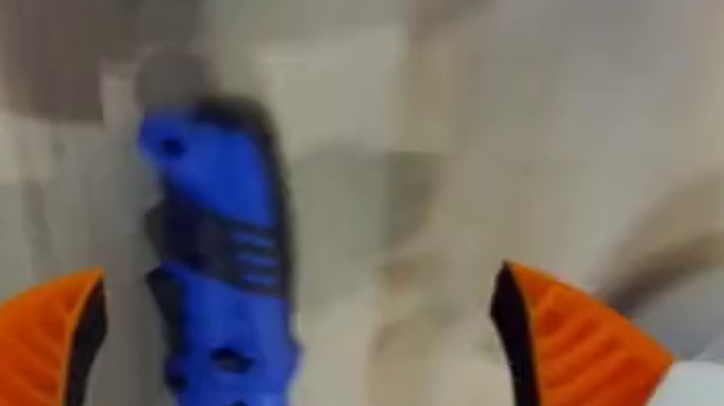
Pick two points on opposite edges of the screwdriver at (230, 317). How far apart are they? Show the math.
Physical size: about 4.6 cm
Endpoints: (164, 322), (292, 313)
Size in the image = sqrt((292 - 164)^2 + (322 - 313)^2) = 128 px
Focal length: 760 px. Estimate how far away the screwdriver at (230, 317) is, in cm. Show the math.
Depth = focal length * physical size / size in the image = 760 * 4.6 / 128 = 27.3 cm
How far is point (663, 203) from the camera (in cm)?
35.3
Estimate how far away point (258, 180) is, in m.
0.241
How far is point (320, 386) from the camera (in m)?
0.350
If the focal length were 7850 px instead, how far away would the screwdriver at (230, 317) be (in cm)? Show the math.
Depth = focal length * physical size / size in the image = 7850 * 4.6 / 128 = 282.1 cm
